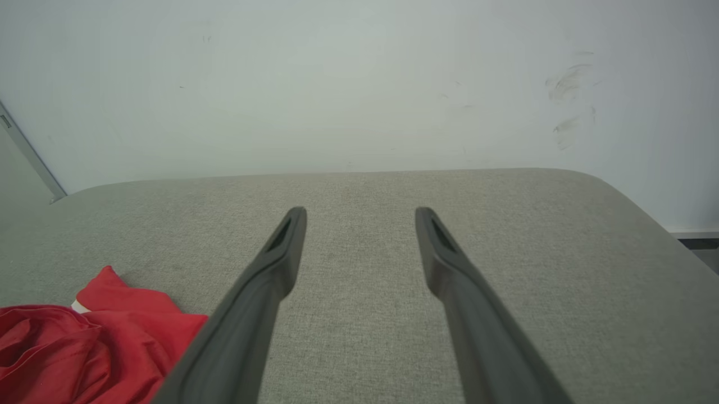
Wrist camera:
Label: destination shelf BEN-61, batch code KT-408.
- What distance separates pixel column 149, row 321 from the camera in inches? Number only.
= 9.2
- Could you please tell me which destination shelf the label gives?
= Shelf BEN-61
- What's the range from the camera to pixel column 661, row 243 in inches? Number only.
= 11.9
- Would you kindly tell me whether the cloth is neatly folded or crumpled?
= The cloth is crumpled.
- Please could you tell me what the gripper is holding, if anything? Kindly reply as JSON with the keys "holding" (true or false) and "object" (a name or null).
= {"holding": false, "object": null}
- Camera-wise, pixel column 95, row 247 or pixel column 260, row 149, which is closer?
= pixel column 95, row 247
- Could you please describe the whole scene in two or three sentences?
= A grey, fabric-textured surface with rounded corners stands against a pale wall that has a few smudges on its right side. A red piece of cloth with a small white patch lies at the lower left. Two dark gripper fingers reach into the view from the bottom.
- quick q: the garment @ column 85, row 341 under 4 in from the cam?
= nope
